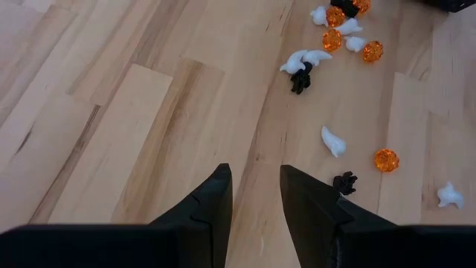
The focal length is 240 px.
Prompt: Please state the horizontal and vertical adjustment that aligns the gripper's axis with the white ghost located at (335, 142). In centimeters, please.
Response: 8.3 centimeters to the right and 3.1 centimeters down

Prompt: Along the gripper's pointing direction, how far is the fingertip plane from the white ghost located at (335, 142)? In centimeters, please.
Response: 12.4 centimeters

